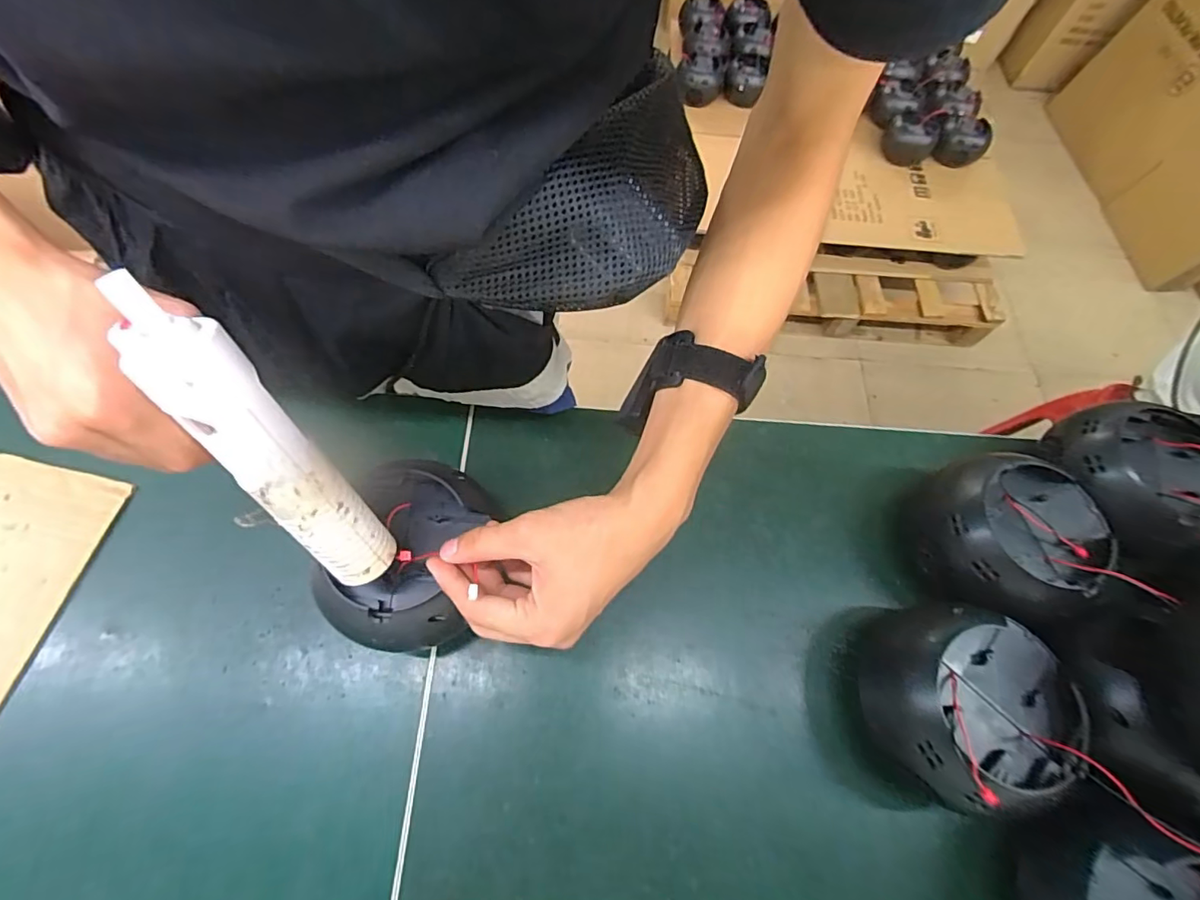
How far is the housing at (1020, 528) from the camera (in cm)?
43.0
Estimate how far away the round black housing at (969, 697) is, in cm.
37.5
